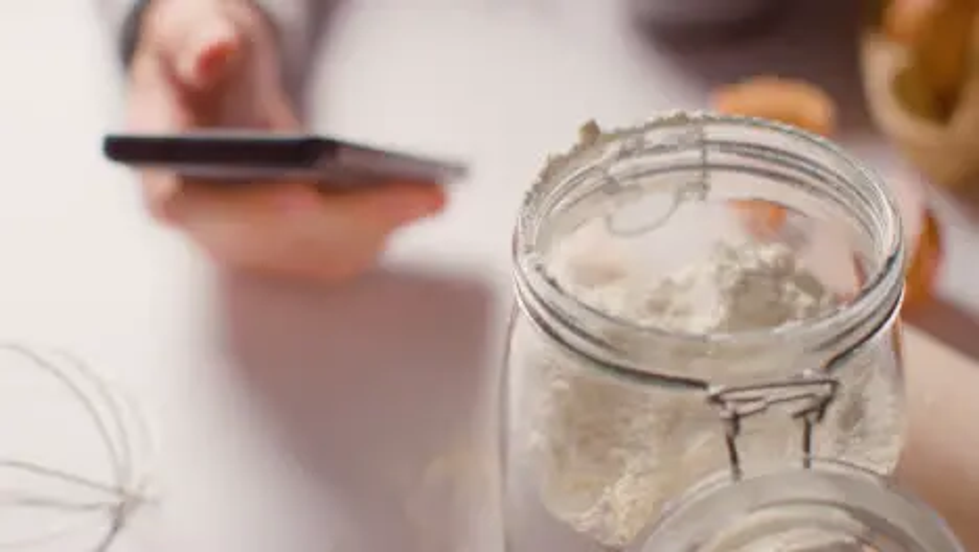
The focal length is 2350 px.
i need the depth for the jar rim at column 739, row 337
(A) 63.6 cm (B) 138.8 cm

(A)

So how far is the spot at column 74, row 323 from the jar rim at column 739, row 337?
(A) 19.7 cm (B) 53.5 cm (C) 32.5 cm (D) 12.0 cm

(C)

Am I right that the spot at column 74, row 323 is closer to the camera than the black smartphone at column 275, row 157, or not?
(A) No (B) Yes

(A)

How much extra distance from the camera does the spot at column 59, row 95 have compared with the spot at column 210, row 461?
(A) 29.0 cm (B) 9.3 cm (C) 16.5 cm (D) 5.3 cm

(C)

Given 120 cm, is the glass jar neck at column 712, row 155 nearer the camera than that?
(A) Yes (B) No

(A)

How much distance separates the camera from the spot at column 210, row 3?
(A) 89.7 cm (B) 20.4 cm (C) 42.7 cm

(A)

